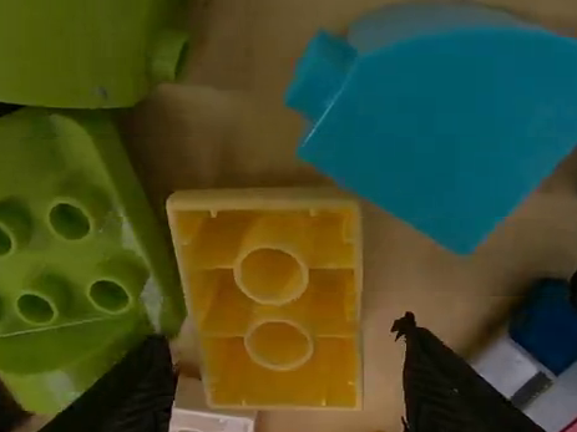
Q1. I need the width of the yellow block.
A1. ~0.031 metres

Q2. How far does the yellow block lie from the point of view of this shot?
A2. ~0.095 metres

